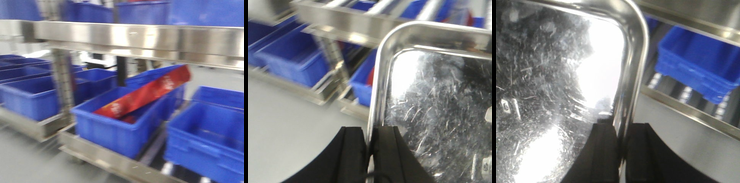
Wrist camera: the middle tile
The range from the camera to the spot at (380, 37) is 576 mm.
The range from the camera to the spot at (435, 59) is 181 mm.
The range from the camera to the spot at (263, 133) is 1196 mm.
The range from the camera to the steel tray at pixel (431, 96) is 171 mm.
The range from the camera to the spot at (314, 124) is 1197 mm.
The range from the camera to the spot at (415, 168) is 77 mm.
